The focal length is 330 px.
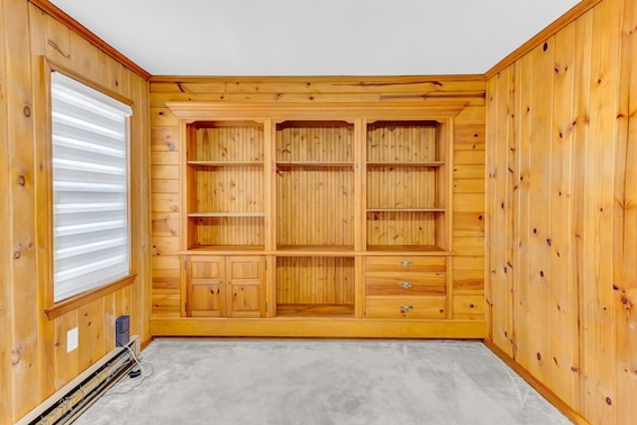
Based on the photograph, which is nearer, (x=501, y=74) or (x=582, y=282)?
(x=582, y=282)

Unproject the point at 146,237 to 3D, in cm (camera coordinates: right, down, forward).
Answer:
(-152, 23, 291)

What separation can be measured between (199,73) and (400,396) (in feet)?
9.70

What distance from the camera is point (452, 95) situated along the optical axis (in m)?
3.03

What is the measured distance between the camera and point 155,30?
2.16 metres

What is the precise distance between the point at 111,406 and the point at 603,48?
3.42 metres

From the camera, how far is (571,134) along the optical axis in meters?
1.98

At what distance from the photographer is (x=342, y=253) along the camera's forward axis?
117 inches

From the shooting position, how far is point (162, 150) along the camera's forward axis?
118 inches

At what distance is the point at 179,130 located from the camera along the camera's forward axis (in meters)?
2.98

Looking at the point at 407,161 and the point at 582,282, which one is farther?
the point at 407,161

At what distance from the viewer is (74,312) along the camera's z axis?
2.05 meters

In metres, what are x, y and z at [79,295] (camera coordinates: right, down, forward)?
(-1.49, 0.52, 2.04)

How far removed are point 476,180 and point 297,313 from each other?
2.04 m

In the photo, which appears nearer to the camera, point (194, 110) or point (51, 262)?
point (51, 262)

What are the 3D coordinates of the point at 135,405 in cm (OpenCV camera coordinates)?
(-112, 118, 199)

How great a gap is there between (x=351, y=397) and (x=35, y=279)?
195 centimetres

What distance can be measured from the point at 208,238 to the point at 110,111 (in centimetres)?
146

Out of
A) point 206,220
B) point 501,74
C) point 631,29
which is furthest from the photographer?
point 206,220

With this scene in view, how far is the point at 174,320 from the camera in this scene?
117 inches

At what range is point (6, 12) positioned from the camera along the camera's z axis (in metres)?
1.62

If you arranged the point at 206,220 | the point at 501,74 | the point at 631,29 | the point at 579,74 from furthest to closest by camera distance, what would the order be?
1. the point at 206,220
2. the point at 501,74
3. the point at 579,74
4. the point at 631,29

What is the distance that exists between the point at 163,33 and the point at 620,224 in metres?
2.85
